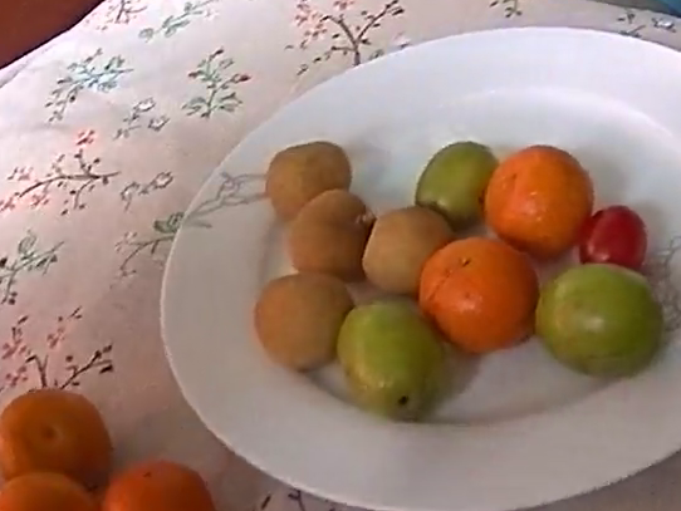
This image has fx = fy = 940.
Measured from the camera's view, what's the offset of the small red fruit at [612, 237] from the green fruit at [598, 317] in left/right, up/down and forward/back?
Right by 1.0 cm; up by 2.2 cm; forward by 2.8 cm
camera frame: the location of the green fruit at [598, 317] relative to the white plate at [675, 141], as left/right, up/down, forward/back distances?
Left by 4.2 cm; down by 5.8 cm; back by 6.7 cm
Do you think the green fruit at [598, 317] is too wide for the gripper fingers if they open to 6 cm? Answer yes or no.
No
